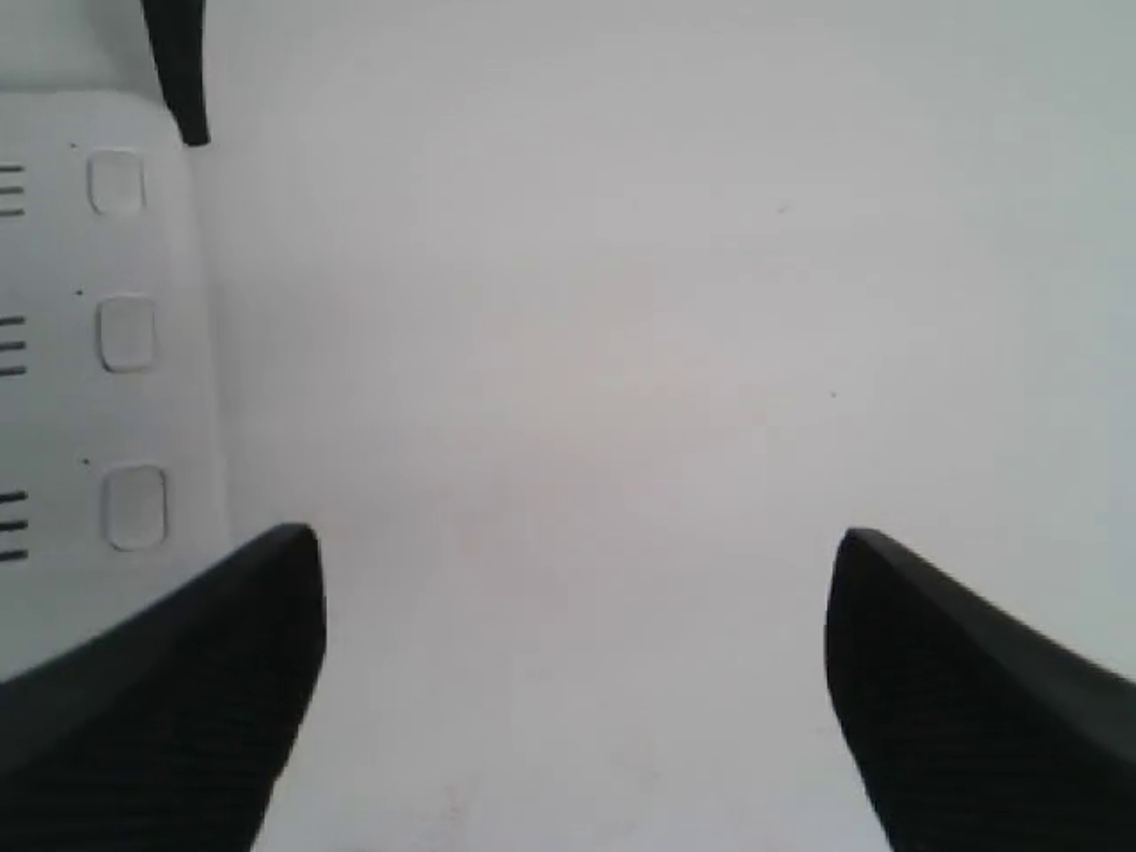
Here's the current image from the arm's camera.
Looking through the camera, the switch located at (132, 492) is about 19.8 centimetres away.
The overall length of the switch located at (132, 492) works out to 1.9 centimetres.
